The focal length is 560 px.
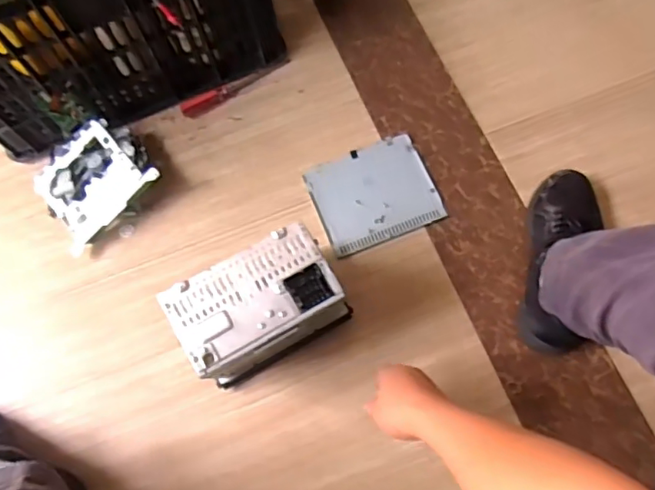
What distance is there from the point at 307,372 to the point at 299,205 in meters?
0.259

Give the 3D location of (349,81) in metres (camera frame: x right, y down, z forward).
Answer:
(0.037, -0.274, 0.943)

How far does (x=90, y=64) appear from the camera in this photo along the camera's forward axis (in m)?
0.848

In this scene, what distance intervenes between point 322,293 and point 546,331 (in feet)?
0.992

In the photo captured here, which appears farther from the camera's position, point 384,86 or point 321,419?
point 384,86

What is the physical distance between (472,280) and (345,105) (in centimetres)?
35.9

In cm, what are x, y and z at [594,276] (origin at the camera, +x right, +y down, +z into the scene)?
(27.7, 3.3, 57.1)

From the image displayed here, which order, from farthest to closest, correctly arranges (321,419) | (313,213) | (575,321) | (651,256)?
1. (313,213)
2. (321,419)
3. (575,321)
4. (651,256)

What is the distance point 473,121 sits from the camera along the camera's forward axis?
0.900 m

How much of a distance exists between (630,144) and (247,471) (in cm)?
73.8

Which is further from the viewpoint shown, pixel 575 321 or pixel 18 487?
pixel 575 321

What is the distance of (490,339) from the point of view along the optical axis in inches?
29.95

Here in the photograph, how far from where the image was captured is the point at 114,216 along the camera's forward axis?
0.863 m

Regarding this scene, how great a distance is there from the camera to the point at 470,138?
886 mm

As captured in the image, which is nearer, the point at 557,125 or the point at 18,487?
the point at 18,487

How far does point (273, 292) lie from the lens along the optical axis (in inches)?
24.13

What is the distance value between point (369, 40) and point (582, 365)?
2.055ft

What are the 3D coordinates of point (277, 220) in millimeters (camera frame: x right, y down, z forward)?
(-76, -38, 864)

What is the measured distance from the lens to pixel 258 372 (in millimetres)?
768

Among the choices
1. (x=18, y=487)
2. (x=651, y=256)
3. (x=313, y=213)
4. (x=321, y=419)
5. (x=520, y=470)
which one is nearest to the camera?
(x=520, y=470)

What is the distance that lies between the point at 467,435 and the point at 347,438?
1.127ft

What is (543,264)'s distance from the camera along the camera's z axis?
0.680m

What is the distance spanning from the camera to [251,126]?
37.12 inches
